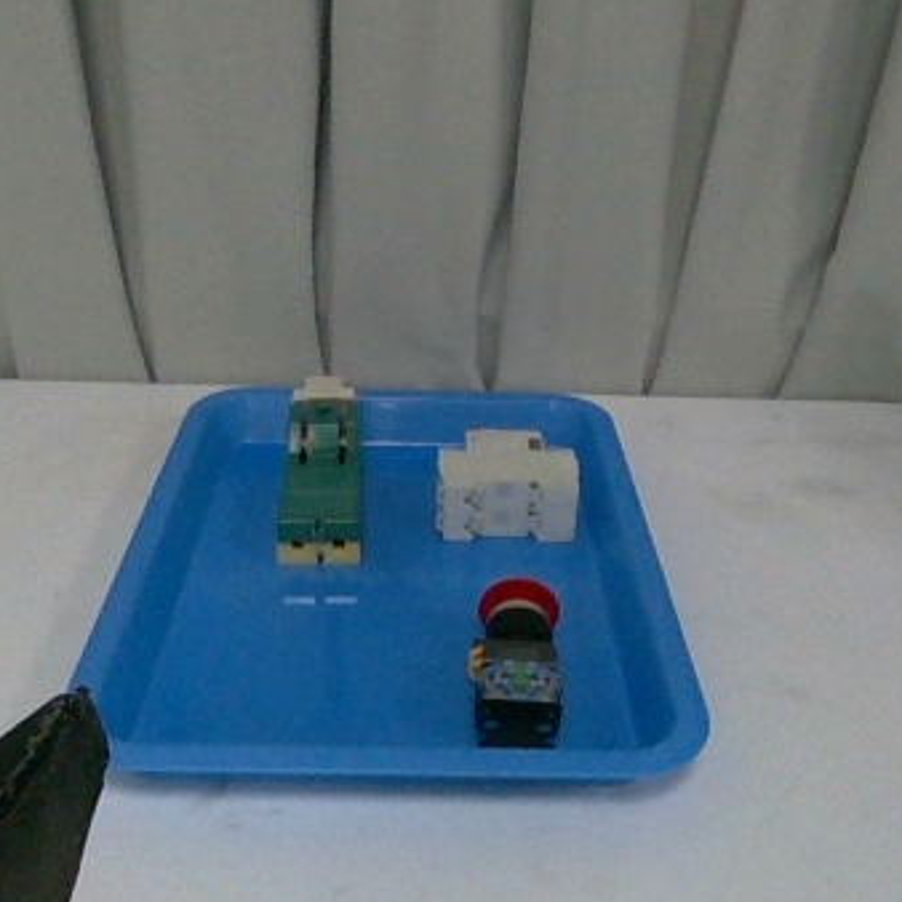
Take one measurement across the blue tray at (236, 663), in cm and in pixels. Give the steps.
Actual size ~ 26.3 cm
Edge pixels: (114, 582), (667, 590)
Apparent size = sqrt((667 - 114)**2 + (590 - 582)**2) = 553 px
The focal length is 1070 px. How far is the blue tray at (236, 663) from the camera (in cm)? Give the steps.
Distance from the camera = focal length * actual size / apparent size = 1070 * 26.3 / 553 = 50.9 cm
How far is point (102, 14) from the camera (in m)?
0.62
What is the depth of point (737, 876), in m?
0.41
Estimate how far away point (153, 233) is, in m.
0.68
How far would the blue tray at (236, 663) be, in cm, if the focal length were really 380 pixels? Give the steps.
Distance from the camera = focal length * actual size / apparent size = 380 * 26.3 / 553 = 18.1 cm
